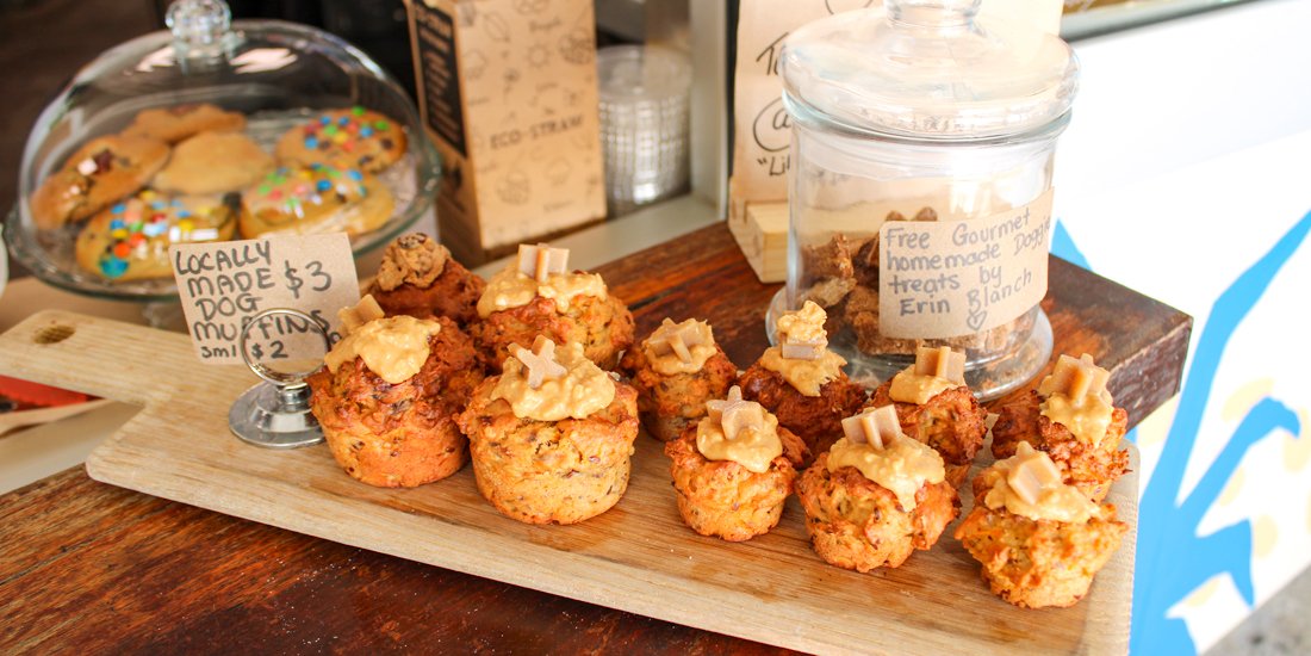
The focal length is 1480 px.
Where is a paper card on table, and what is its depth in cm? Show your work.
Location: (261, 289)
Opposite edges: (182, 304), (358, 283)
Apparent size = √((358 - 182)² + (304 - 283)²) = 177 px
True size ≈ 7.5 cm
Depth = focal length · true size / apparent size = 1480 · 7.5 / 177 = 62.7 cm
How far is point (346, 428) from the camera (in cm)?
59.1
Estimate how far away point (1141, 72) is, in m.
0.871
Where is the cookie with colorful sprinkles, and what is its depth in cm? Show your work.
Location: (151, 233)
Opposite edges: (78, 257), (236, 206)
Apparent size = √((236 - 78)² + (257 - 206)²) = 166 px
True size ≈ 8.8 cm
Depth = focal length · true size / apparent size = 1480 · 8.8 / 166 = 78.5 cm
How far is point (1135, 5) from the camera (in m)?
0.862
